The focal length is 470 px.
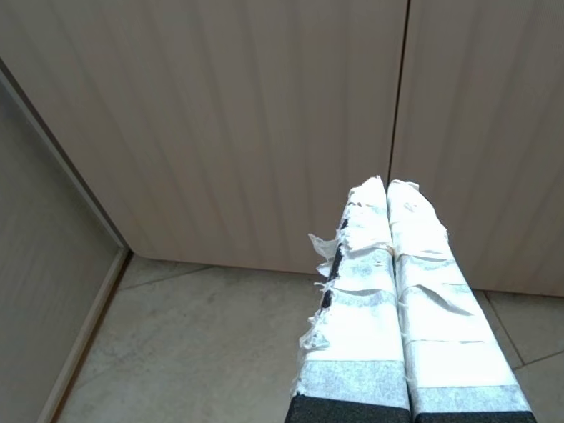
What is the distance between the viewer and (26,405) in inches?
27.70

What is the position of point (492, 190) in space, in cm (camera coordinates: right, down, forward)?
(26.4, -2.7, 55.5)

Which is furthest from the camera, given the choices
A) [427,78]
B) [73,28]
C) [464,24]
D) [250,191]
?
[250,191]

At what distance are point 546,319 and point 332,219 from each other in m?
0.433

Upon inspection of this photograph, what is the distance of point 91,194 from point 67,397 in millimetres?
322

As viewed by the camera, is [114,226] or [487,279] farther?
[114,226]

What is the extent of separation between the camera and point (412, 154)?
0.533 m

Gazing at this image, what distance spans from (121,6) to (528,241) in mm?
570

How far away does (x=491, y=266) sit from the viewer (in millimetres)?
690

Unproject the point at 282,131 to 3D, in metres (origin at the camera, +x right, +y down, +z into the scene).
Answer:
(0.002, -0.092, 0.545)

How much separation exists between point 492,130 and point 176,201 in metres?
0.440

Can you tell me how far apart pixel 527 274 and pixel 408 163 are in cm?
31.6

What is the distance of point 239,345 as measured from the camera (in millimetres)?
794

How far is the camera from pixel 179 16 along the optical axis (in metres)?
0.453

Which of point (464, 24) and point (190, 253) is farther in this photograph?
point (190, 253)

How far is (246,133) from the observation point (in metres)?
0.558

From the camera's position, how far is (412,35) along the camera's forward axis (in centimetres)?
41.5

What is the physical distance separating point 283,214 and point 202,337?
283 millimetres

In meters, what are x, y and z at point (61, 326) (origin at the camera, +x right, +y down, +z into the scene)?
(-0.333, 0.178, 0.758)

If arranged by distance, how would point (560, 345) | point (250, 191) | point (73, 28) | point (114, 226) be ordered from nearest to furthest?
point (73, 28)
point (250, 191)
point (560, 345)
point (114, 226)

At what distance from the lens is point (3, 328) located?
0.653 metres

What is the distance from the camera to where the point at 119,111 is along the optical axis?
1.864 feet

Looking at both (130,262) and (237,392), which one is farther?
(130,262)
